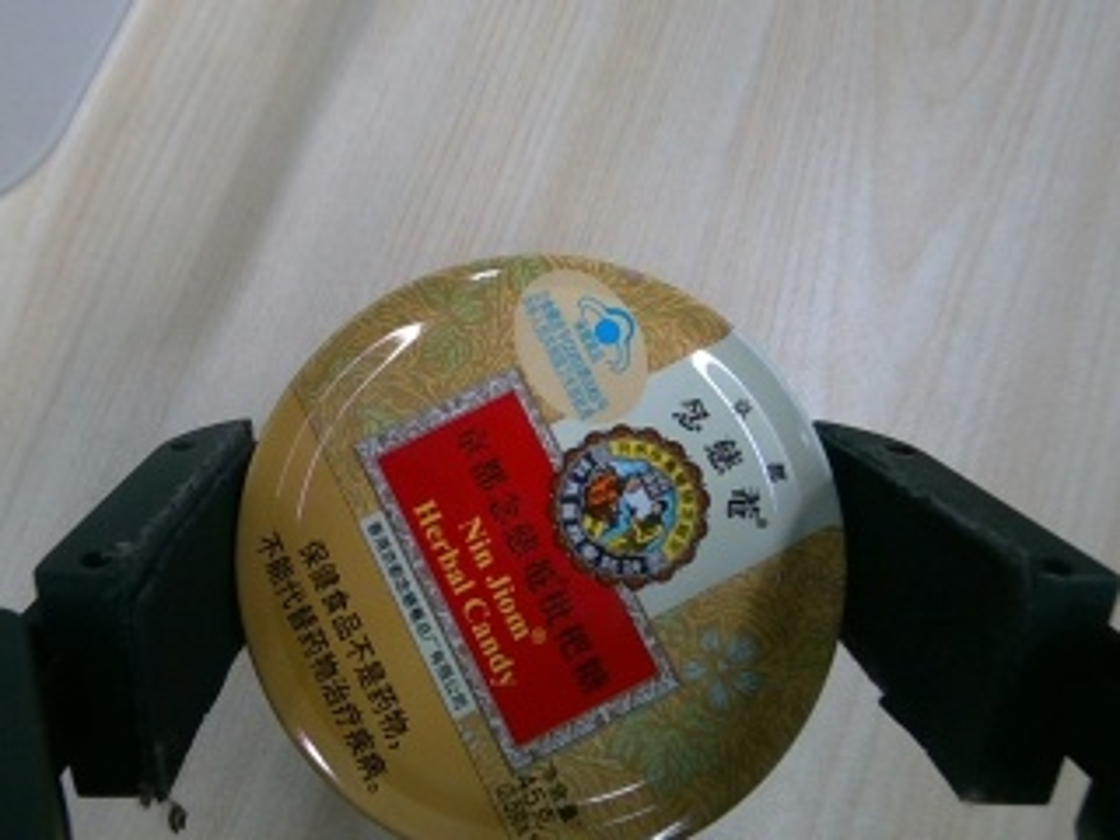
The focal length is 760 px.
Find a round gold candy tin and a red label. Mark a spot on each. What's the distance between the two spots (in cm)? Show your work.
Round gold candy tin: at (540, 561), depth ≈ 8.1 cm
Red label: at (558, 645), depth ≈ 8.1 cm
Difference in the image plane ≈ 0.9 cm
Depth difference = 8.1 - 8.1 = 0.0 cm
Straight-line distance = √(difference in the image plane² + depth difference²) = √(0.9² + 0.0²) = 0.9 cm
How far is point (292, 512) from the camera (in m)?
0.083
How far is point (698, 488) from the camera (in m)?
0.081
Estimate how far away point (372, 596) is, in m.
0.082
